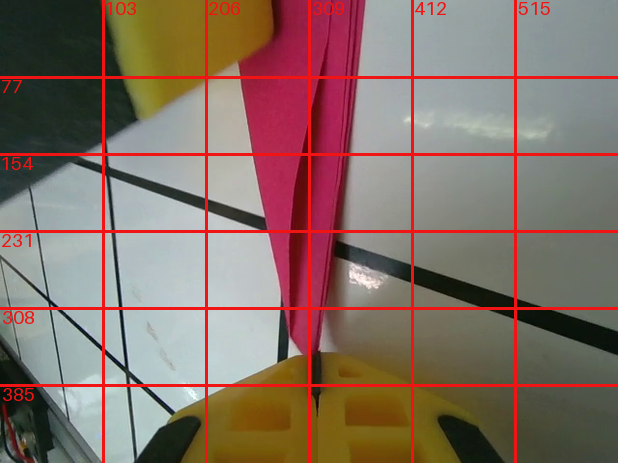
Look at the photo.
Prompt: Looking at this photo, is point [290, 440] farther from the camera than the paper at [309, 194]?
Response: No.

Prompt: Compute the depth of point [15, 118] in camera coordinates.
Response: About 2.4 inches.

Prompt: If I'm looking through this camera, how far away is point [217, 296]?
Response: About 5.0 inches.

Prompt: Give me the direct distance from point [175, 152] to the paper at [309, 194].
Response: About 2.4 inches.

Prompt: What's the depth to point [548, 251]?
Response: About 2.5 inches.

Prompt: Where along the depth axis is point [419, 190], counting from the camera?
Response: About 3.0 inches.

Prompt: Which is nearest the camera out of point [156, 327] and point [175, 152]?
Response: Point [175, 152].

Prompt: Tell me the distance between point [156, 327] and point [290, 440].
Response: About 4.7 inches.

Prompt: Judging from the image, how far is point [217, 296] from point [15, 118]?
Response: About 3.1 inches.

